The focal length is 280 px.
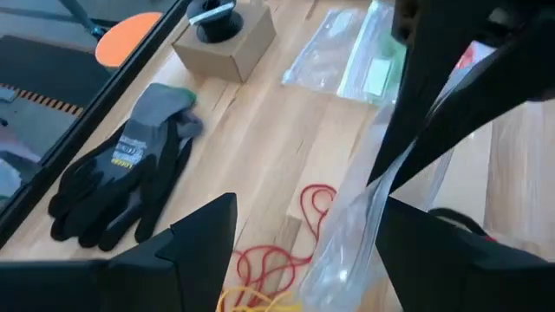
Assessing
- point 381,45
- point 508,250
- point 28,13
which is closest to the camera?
point 508,250

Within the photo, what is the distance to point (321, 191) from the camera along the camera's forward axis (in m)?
0.300

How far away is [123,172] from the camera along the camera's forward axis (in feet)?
1.126

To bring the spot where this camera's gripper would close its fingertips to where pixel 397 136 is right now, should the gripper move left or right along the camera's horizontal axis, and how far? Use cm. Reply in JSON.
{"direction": "right", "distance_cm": 3.5}

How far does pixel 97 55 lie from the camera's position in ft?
1.872

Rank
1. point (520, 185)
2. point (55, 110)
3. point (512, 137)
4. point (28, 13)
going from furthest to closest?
point (28, 13) > point (55, 110) > point (512, 137) > point (520, 185)

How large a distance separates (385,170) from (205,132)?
0.971 ft

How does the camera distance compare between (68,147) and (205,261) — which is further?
(68,147)

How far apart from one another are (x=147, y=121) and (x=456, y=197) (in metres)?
0.369

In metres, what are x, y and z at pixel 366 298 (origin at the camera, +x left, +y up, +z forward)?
(-0.076, -0.123, 0.245)

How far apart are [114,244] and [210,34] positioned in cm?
28.1

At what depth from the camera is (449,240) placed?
67mm

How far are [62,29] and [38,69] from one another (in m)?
0.454

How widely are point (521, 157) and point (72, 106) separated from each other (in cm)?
212.8

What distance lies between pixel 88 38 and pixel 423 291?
265.0cm

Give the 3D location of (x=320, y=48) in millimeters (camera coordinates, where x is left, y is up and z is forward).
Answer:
(-59, 158, 400)

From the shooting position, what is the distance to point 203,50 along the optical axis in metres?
0.373

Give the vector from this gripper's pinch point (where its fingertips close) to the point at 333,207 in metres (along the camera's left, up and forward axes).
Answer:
(-0.045, -0.031, 0.179)

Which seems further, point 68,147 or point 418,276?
point 68,147

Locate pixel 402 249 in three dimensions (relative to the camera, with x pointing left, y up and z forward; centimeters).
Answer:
(-3.6, -2.7, 8.2)

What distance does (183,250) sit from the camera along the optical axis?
0.201ft

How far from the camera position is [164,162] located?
340 millimetres

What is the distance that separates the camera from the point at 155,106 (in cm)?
37.4

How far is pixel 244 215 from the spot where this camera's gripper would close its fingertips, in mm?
204

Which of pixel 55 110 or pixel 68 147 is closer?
pixel 68 147

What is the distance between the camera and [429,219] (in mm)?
79

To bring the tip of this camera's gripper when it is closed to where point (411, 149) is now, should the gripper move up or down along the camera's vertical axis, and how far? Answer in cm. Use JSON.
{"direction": "up", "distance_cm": 2.2}
